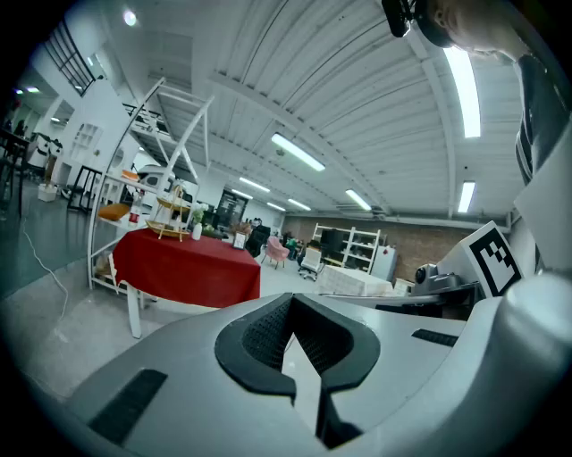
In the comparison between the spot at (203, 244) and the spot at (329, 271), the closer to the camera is the spot at (203, 244).
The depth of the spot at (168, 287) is 0.6 m.
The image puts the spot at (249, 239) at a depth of 3.2 m.
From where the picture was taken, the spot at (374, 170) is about 2.6 m away.
